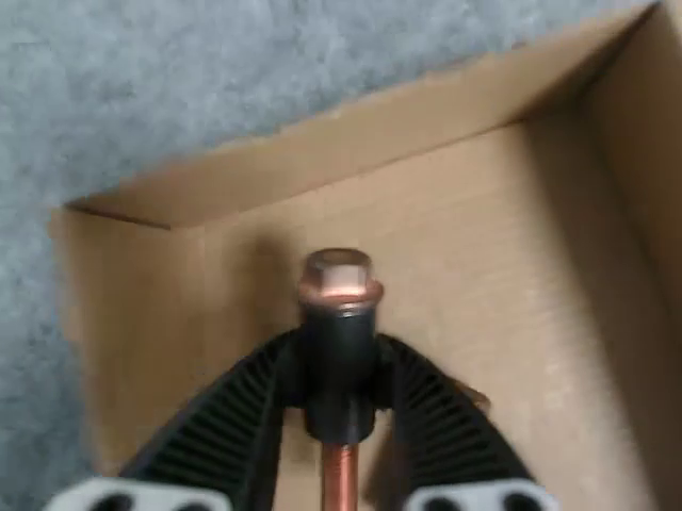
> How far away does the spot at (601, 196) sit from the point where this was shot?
About 5.9 inches.
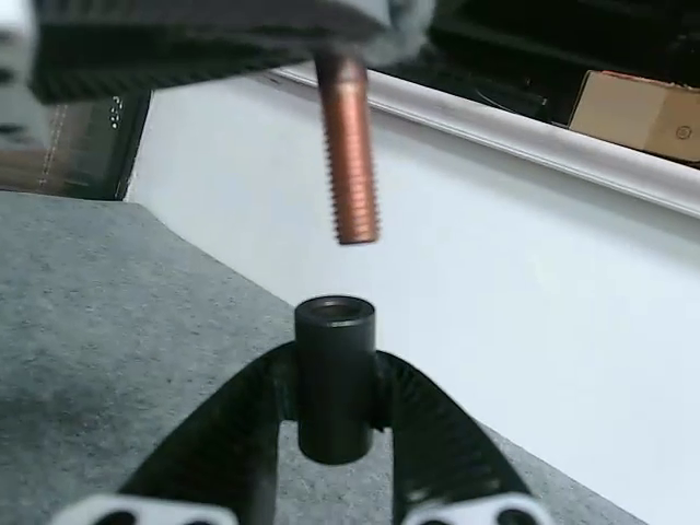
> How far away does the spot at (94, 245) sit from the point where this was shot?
About 19.4 inches.
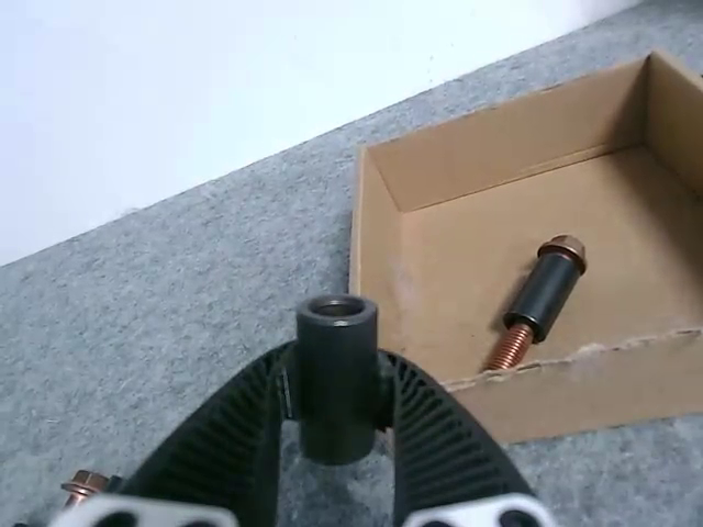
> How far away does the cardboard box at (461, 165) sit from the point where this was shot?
About 10.5 inches.
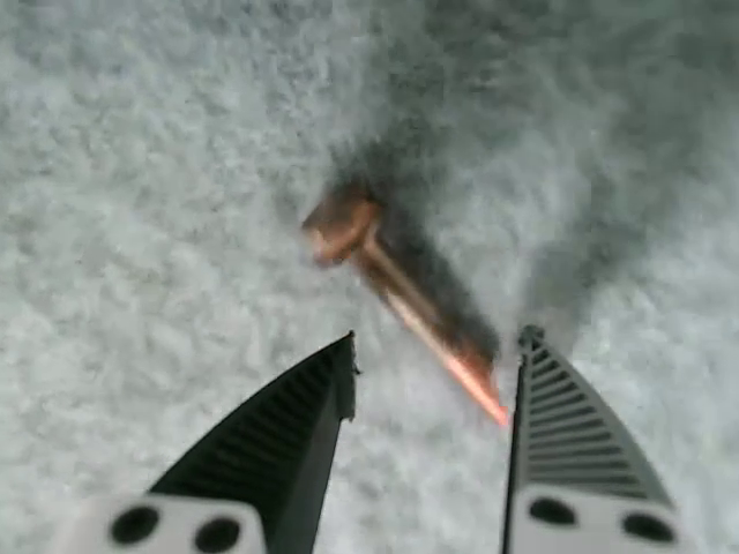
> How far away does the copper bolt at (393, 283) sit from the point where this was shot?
About 5.1 inches.
